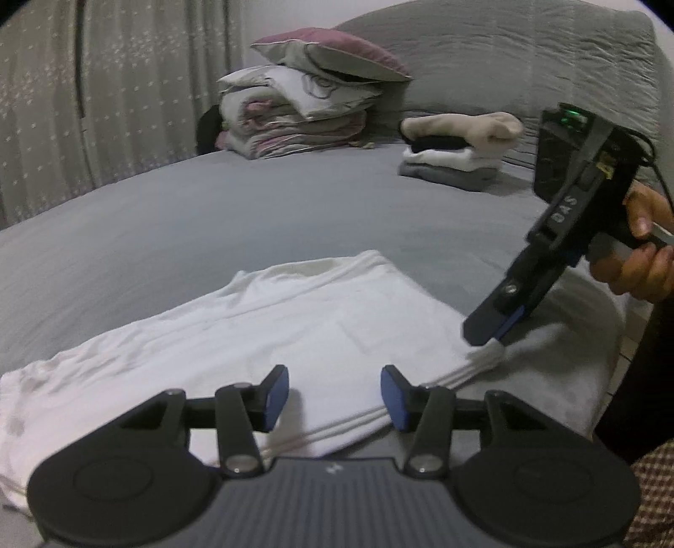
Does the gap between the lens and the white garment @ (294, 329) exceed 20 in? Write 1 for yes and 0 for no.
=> 0
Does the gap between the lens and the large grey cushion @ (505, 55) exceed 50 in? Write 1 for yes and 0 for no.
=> 0
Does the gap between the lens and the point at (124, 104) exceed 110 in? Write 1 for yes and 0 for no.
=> 0
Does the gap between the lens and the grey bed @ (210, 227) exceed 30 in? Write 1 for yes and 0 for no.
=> 0
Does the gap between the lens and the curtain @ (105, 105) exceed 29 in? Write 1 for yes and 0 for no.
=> 1
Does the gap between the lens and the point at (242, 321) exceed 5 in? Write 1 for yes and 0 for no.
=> 1
